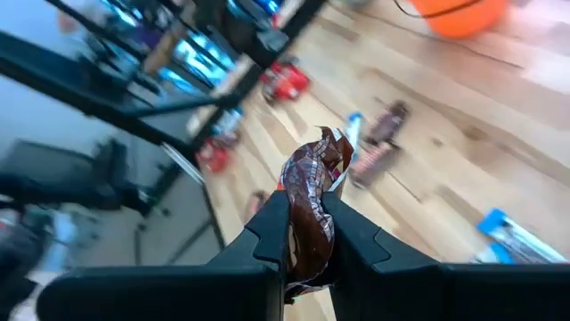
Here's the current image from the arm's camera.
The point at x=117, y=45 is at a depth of 1.828 meters.
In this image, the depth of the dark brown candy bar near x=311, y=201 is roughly 0.096 meters.
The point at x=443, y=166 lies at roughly 0.420 meters from the camera.
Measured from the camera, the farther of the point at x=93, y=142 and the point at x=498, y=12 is the point at x=93, y=142.
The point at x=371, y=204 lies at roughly 0.469 meters from the camera.
